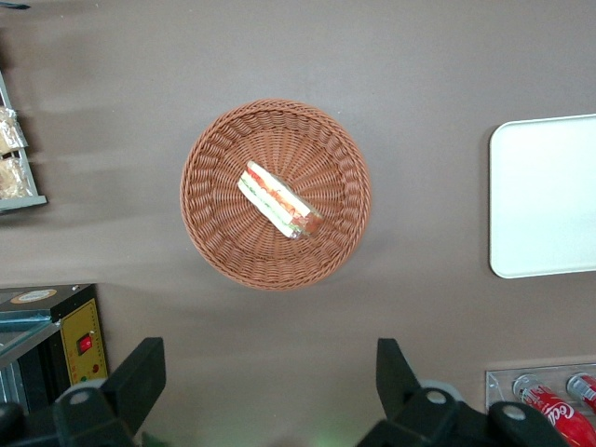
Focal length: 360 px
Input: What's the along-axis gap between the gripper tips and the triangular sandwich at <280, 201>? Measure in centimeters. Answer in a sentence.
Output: Along the tool axis, the triangular sandwich at <280, 201> sits beyond the tool tip by 35.6 cm.
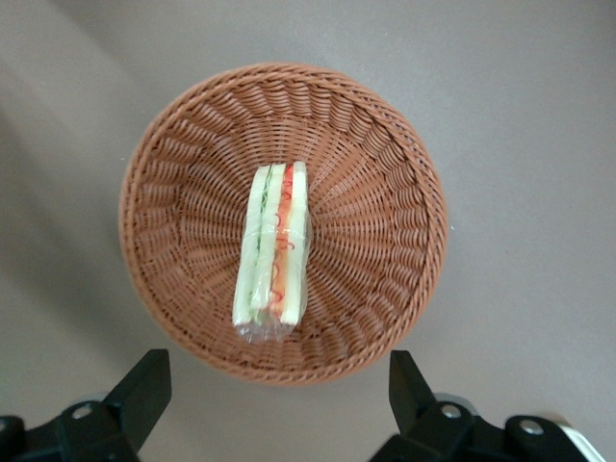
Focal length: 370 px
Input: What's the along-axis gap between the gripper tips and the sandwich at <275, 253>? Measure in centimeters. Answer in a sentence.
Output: Along the tool axis, the sandwich at <275, 253> sits beyond the tool tip by 13.3 cm.
